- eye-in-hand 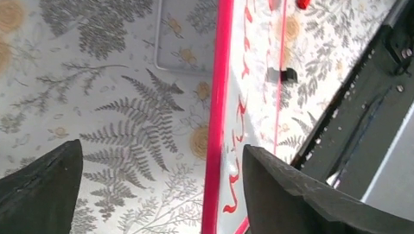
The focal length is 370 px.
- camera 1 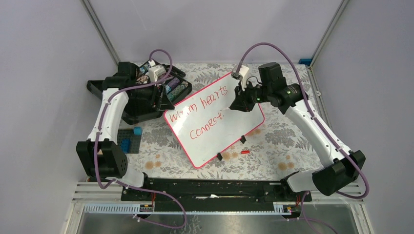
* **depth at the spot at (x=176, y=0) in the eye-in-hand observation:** 39.7 cm
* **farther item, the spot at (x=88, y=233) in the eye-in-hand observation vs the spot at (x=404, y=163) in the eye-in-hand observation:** the spot at (x=404, y=163) in the eye-in-hand observation
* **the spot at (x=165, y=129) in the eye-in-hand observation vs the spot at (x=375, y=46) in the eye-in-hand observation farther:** the spot at (x=375, y=46) in the eye-in-hand observation
